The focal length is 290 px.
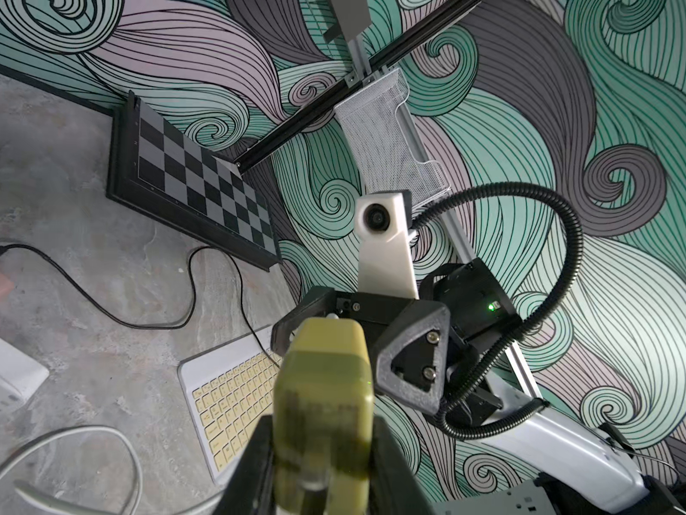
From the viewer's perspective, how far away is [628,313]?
63.5 cm

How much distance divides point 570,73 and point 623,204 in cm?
26.5

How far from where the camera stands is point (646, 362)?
0.633 meters

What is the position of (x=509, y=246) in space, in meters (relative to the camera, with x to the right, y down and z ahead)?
(0.364, -0.022, 0.674)

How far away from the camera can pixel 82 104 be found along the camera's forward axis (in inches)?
15.39

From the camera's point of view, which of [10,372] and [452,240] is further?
[452,240]

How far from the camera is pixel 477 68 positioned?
0.663 m

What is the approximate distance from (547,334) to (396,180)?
45.4cm

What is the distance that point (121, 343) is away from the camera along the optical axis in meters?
0.304

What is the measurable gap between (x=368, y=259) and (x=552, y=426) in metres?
0.259

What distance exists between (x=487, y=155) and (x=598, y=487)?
1.831ft

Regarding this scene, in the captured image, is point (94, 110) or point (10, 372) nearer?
point (10, 372)

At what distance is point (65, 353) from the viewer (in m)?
0.254

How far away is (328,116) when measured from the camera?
744 millimetres

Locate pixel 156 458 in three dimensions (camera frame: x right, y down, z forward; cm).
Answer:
(-20.1, 20.3, 29.0)

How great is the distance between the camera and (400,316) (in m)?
0.187

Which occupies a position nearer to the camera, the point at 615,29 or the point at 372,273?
the point at 372,273
